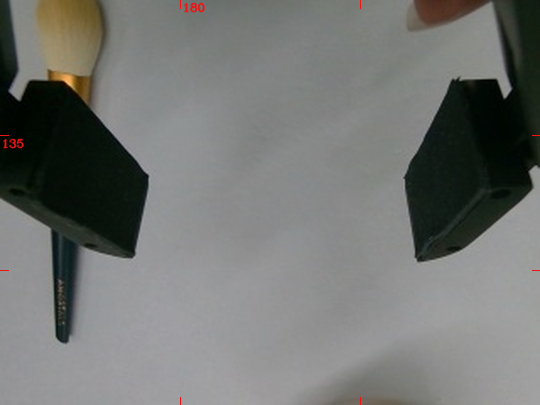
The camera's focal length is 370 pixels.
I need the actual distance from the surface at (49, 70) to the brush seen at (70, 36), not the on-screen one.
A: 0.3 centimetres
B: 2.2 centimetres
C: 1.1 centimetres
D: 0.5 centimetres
B
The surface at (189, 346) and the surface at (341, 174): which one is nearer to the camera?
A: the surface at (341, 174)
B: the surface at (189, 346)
A
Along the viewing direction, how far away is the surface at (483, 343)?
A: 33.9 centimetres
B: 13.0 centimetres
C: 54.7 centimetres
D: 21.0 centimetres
D
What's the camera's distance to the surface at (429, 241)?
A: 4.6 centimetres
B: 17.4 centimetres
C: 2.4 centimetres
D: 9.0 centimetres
D
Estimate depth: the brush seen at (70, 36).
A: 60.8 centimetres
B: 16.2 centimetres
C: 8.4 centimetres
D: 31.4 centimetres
B
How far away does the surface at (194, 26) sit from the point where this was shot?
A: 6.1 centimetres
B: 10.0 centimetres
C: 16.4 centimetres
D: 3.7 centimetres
C
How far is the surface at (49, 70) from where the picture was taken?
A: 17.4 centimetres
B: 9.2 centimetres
A
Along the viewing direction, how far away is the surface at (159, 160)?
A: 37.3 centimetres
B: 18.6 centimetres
B
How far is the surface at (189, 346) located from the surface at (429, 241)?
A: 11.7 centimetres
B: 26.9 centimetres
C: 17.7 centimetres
C
